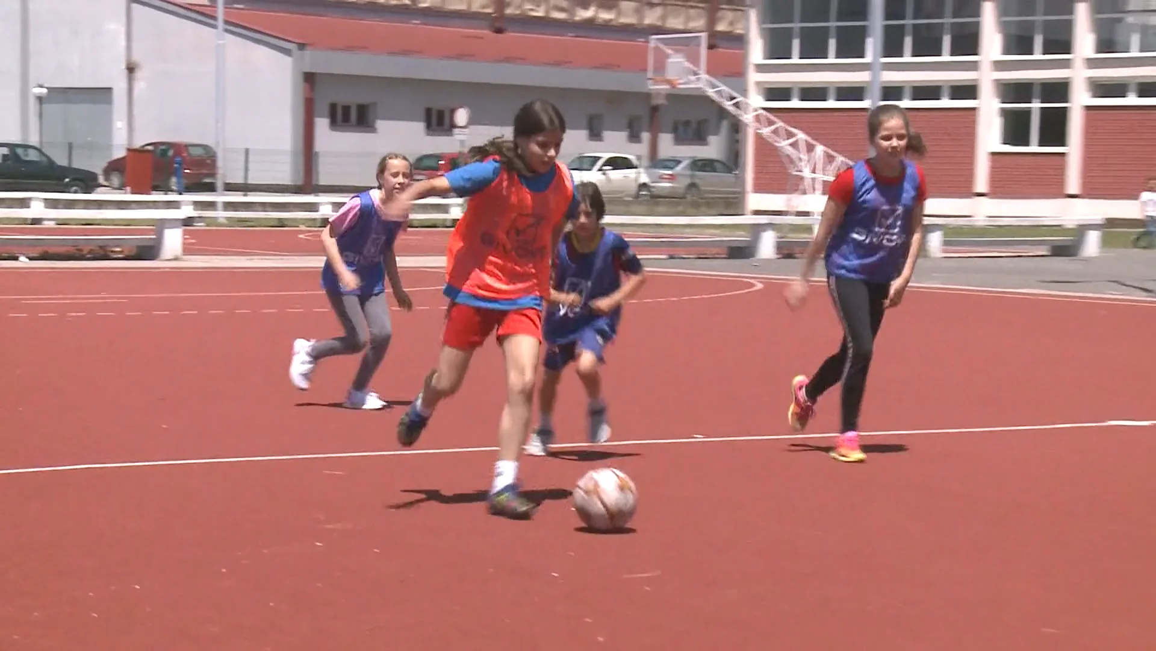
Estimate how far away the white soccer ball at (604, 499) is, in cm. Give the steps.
Edges: (571, 498), (637, 498)
Actual span ~ 26.9 cm
Apparent span = 637 - 571 = 66 px
Focal length ~ 1760 px
Depth = focal length * actual span / apparent span = 1760 * 26.9 / 66 = 717.3 cm
